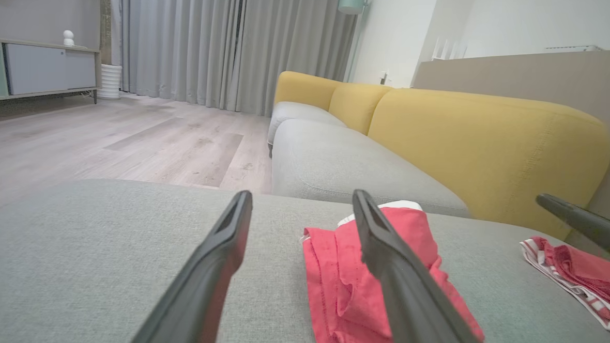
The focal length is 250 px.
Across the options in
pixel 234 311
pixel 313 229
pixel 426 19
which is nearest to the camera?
pixel 234 311

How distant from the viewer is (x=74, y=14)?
7.306 ft

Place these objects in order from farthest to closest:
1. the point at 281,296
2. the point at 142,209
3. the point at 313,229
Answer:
the point at 142,209 > the point at 313,229 > the point at 281,296

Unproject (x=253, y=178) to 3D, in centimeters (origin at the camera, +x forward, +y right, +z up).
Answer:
(144.6, -29.5, -4.4)

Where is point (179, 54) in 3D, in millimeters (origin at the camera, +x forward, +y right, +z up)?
(3224, -1615, 1511)

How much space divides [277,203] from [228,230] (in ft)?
1.16

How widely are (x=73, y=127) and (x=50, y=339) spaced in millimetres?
2081

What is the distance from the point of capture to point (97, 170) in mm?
1156

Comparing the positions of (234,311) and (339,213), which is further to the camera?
(339,213)

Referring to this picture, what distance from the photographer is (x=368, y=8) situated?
3032 millimetres

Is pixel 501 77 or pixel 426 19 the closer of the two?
pixel 501 77

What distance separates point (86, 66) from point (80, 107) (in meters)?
0.36

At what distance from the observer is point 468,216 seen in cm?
75.6

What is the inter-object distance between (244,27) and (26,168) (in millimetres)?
2913

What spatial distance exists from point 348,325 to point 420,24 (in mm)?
2202

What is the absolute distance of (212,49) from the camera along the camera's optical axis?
128.39 inches

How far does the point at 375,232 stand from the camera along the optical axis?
3.14 inches

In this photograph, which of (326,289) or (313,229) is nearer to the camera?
(326,289)

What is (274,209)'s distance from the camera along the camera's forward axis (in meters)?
0.40

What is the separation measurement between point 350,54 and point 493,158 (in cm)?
316.0

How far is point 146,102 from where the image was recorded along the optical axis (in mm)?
2915

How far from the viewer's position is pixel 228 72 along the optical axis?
3389 mm

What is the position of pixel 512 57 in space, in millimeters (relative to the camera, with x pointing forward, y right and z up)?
(1102, 913, 503)
